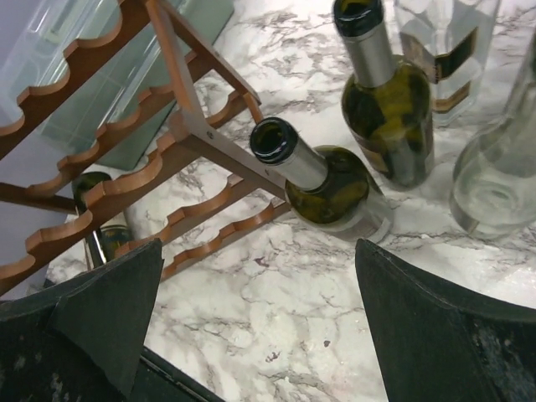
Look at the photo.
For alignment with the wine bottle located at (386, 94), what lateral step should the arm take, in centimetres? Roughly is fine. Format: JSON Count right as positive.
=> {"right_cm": 9}
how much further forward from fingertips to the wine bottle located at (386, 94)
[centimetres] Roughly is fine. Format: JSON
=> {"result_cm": 14}
